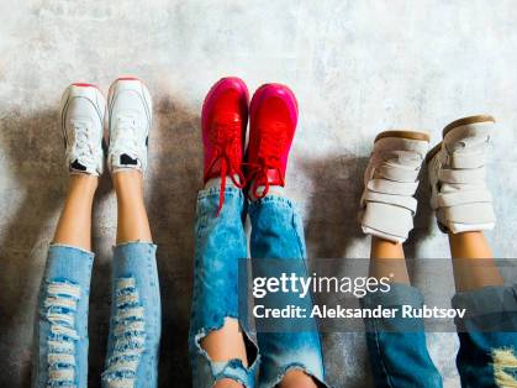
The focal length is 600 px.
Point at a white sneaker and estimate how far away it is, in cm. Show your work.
Position in the image: (462, 176)
Opposite edges: (459, 231), (464, 118)
Size in the image = √((464 − 459)² + (231 − 118)²) = 113 px
Real size ≈ 22.4 cm
Depth = focal length × real size / size in the image = 600 × 22.4 / 113 = 118.9 cm
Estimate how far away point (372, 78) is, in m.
1.343
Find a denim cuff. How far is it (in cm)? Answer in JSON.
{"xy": [489, 309], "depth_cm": 102.7}
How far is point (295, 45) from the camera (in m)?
1.352
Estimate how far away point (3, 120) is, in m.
1.314
